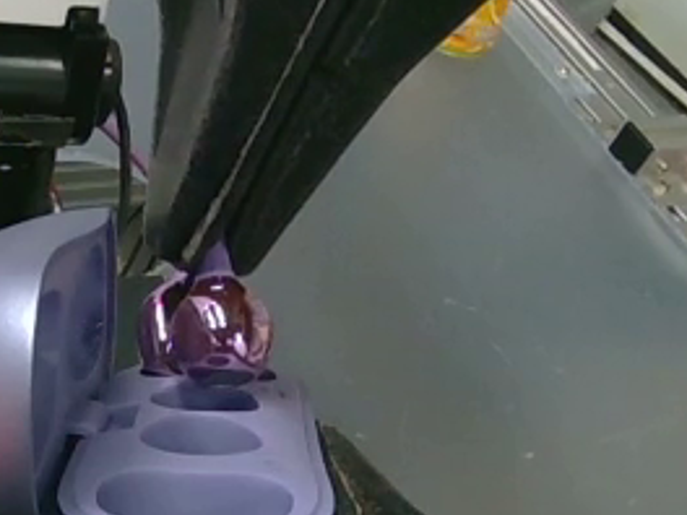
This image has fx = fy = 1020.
1. I need the width of the shiny purple earbud at (206, 326).
1.6 cm.
2. Out of the shiny purple earbud at (206, 326) and the lavender charging case at (183, 500), which is closer in?
The lavender charging case.
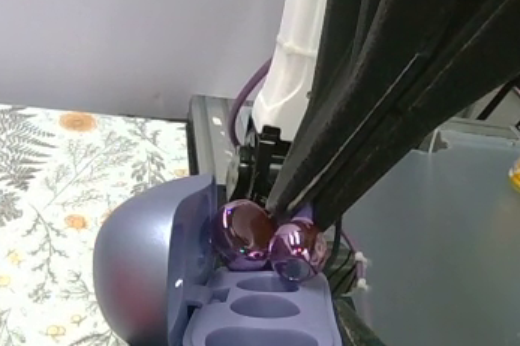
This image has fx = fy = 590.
3. Out of the shiny purple earbud at (298, 246) and the lavender charging case at (251, 337), which is closer in?
The lavender charging case.
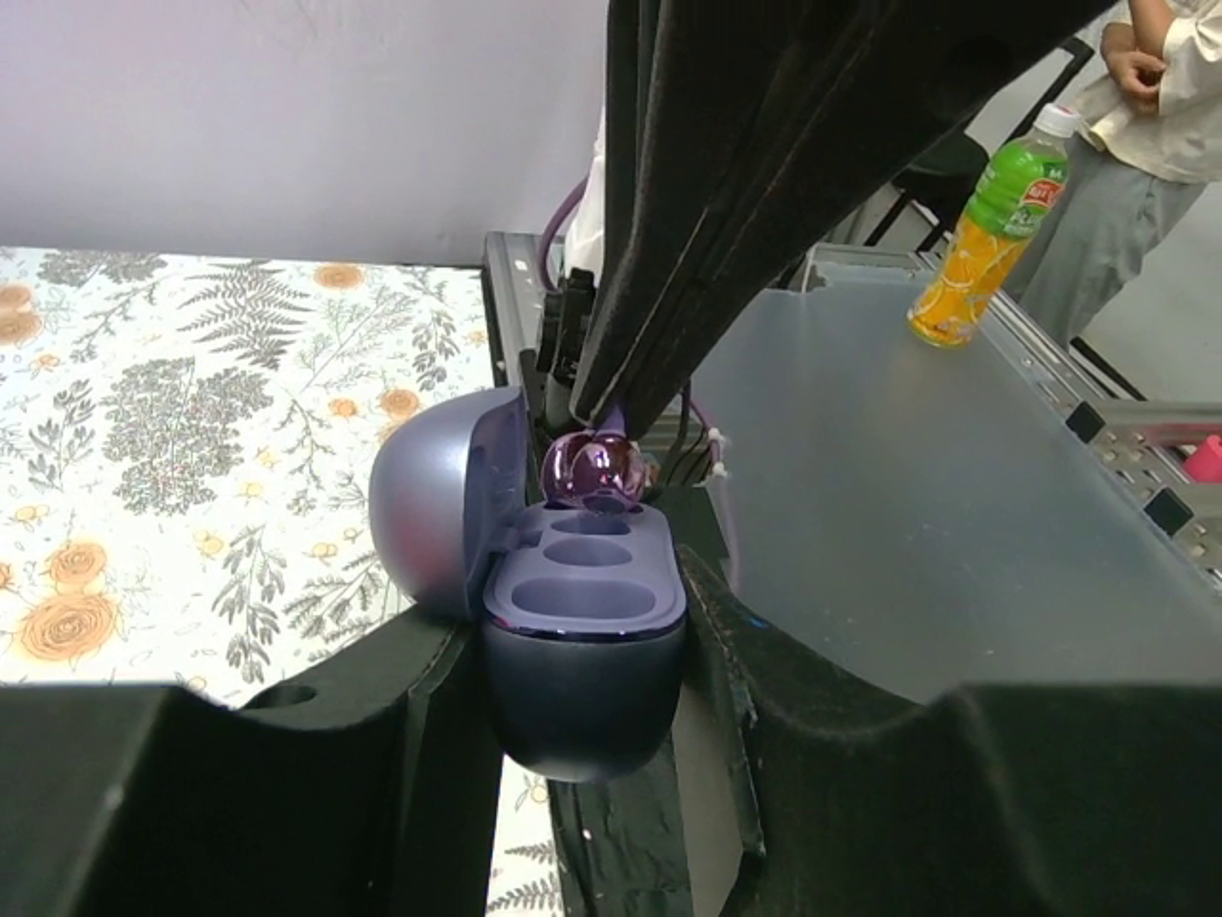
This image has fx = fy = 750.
4. Out of the lavender charging case at (575, 600) and the shiny purple earbud at (592, 472), which is closer in?
The lavender charging case.
